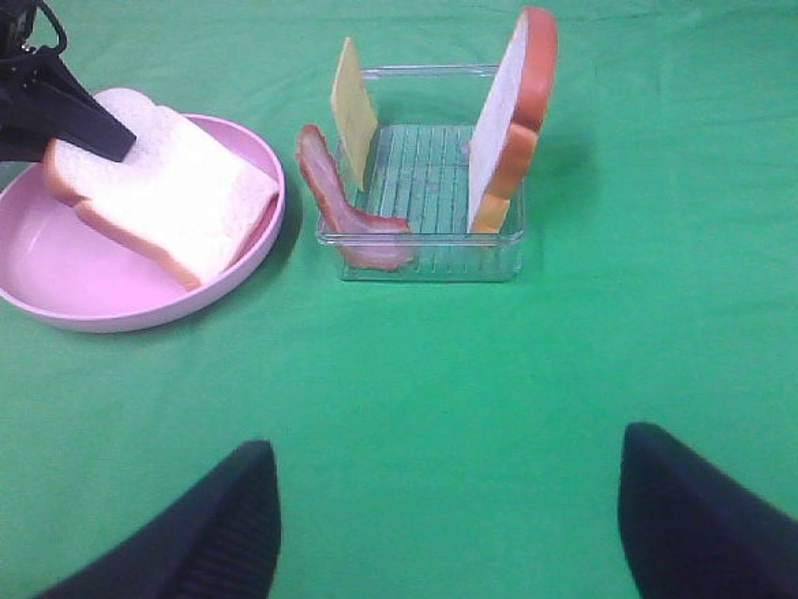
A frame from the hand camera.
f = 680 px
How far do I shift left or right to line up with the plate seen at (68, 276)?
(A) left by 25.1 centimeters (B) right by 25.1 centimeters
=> A
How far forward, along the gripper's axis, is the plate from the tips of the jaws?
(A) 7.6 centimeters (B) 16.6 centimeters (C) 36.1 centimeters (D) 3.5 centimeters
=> C
